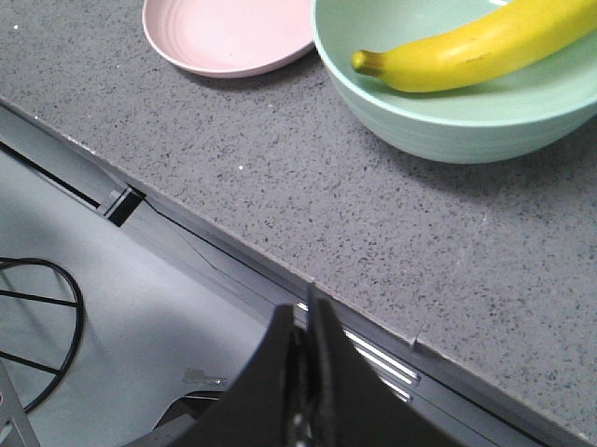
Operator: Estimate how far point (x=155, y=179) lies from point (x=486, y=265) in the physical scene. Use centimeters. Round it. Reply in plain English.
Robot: The actual distance between point (x=486, y=265) and point (x=155, y=179) is close to 25cm.
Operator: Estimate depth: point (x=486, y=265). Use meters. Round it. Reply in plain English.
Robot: The estimated depth of point (x=486, y=265) from the camera is 0.29m.
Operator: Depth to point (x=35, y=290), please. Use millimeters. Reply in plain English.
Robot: The depth of point (x=35, y=290) is 1365mm.
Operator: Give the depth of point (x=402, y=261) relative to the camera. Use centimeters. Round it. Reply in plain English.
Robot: Point (x=402, y=261) has a depth from the camera of 30cm.
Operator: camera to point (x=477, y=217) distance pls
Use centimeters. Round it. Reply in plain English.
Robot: Point (x=477, y=217) is at a depth of 30cm.
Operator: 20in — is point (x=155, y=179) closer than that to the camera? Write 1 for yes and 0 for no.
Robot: 1
